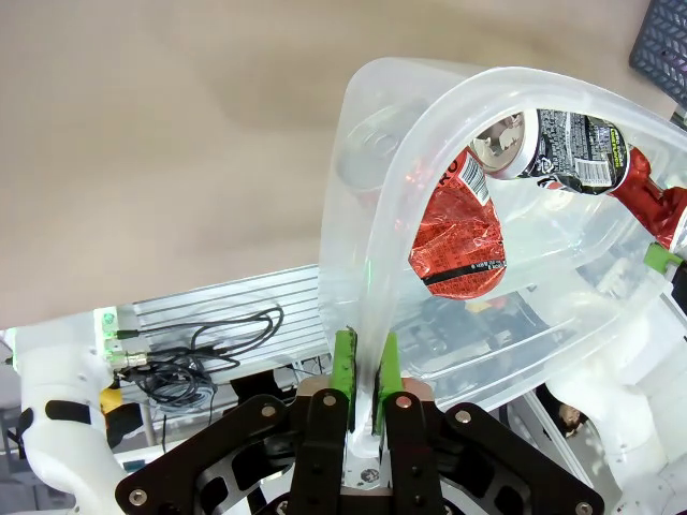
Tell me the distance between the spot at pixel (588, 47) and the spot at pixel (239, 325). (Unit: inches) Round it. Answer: The distance is about 26 inches.
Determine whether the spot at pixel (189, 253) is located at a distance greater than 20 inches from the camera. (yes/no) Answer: No
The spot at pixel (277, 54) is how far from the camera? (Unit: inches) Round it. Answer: 9 inches from the camera.
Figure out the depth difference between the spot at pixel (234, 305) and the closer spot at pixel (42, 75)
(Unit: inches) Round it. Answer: by 18 inches
